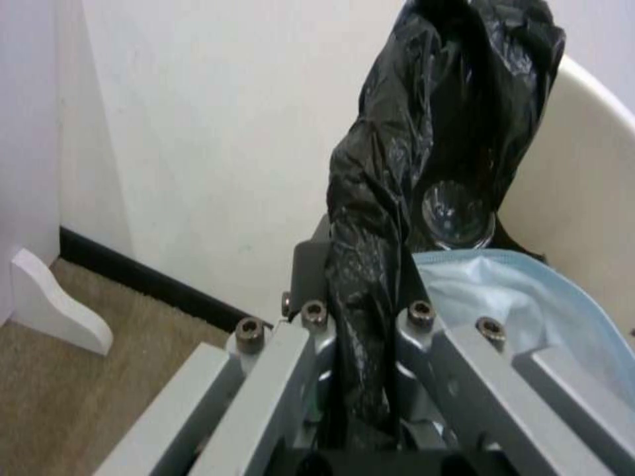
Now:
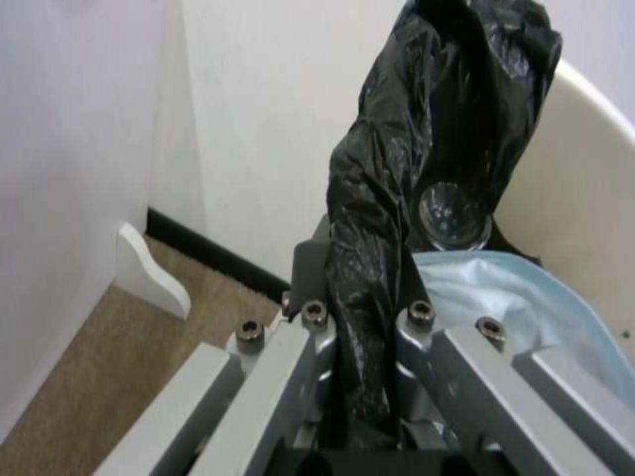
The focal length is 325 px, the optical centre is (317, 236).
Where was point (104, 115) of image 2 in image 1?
out of view
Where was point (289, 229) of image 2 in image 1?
[226, 248]
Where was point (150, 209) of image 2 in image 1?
[63, 229]
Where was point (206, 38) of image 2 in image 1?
[112, 33]
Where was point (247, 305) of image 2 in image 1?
[183, 333]
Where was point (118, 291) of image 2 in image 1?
[18, 329]
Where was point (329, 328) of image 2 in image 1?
on the gripper
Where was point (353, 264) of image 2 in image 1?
moved
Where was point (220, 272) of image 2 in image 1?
[152, 297]
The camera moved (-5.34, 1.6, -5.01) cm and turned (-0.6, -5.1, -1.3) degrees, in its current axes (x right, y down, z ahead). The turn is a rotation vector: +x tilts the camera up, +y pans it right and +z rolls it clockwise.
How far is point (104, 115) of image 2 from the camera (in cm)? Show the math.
Match in image 1: out of view, so can't triangulate
Depth ~ 38.6 cm
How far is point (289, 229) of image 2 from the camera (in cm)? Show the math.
Match in image 1: (226, 248)
Lens distortion: small
Without the rotation = (226, 248) rotated by (0.6, 5.1, 1.3) degrees = (256, 243)
Shift in x = 256 - 289 = -33 px
Pixels from centre = 256 - 317 = -61 px
Depth = (focal length * move right - pixels from centre * move ahead) / shift = (325 * (-5.34) - (-61) * (-5.01)) / (-33) = (-1735.5 - 305.61) / (-33) = -2041.11 / (-33) = 61.9 cm
